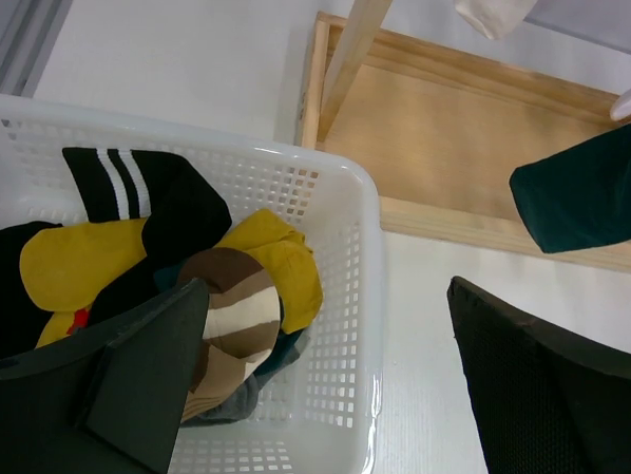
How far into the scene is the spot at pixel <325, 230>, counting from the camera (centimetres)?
~38.9 centimetres
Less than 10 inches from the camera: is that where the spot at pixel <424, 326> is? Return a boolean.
False
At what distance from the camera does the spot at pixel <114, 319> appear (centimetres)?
~10.5 centimetres
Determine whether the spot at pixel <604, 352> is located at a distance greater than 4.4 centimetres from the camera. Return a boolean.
True
